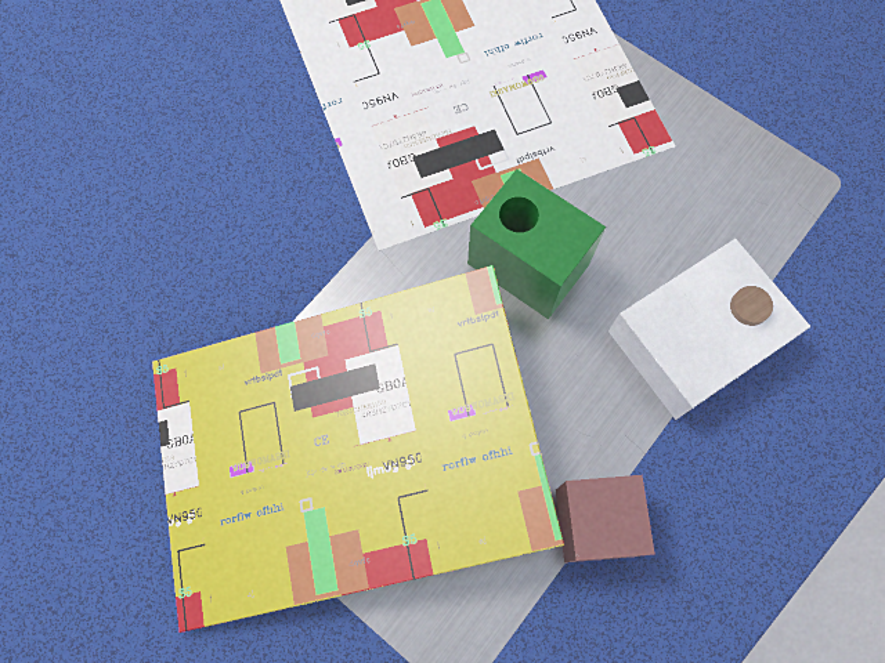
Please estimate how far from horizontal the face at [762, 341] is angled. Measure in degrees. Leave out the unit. 0
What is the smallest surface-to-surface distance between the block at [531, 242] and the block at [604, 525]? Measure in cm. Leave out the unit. 10.3
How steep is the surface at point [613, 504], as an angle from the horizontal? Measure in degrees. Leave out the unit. 0
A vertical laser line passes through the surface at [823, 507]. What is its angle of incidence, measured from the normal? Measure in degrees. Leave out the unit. 0
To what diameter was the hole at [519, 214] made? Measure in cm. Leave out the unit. 2.3
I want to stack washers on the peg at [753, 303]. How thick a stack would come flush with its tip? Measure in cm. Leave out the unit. 0.6
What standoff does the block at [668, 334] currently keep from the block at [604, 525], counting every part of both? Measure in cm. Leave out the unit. 5.0
